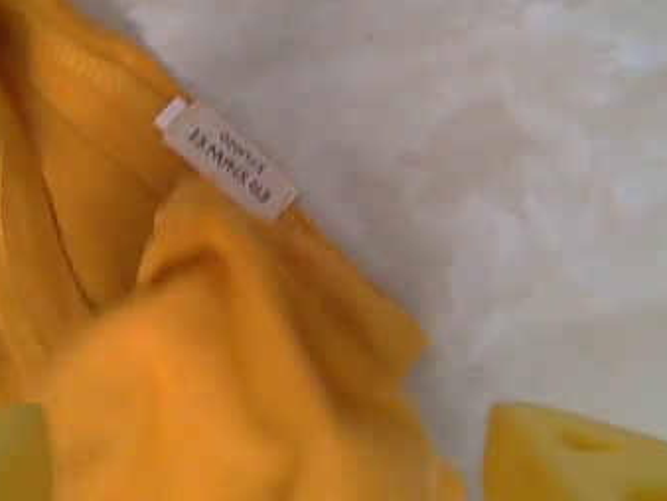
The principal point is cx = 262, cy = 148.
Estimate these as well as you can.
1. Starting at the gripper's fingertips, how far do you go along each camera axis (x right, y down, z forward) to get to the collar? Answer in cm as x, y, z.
(-6.1, -5.2, 13.3)
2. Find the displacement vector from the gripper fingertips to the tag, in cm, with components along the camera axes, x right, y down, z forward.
(-1.1, -3.2, 13.4)
